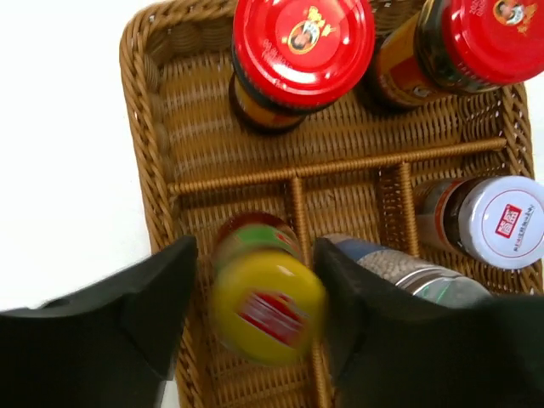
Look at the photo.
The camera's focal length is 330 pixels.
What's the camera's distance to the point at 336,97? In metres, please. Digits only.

0.154

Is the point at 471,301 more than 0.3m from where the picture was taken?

nope

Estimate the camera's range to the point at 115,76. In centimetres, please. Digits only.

27.2

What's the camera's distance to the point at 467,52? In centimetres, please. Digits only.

16.4

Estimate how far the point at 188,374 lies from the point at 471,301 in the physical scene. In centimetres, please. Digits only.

18.6

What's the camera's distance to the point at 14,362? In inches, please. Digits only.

2.1

